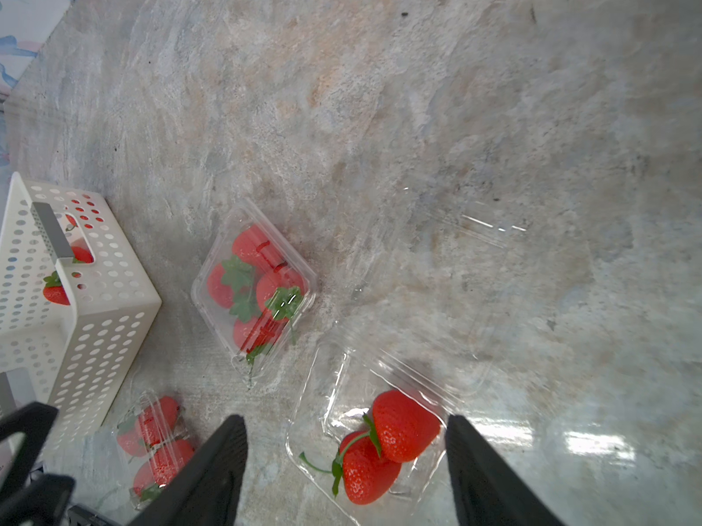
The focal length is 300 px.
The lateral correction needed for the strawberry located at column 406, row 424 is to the right.
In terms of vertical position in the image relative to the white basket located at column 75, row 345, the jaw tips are further down.
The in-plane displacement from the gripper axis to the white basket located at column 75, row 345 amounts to 27.2 cm to the left and 11.0 cm down.
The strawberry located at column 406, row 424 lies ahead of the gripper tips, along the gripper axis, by 5.6 cm.
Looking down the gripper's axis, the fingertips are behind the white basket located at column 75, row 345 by 16.1 cm.
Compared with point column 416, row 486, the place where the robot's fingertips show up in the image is higher.
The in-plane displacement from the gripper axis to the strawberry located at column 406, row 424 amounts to 3.2 cm to the right and 7.2 cm down.
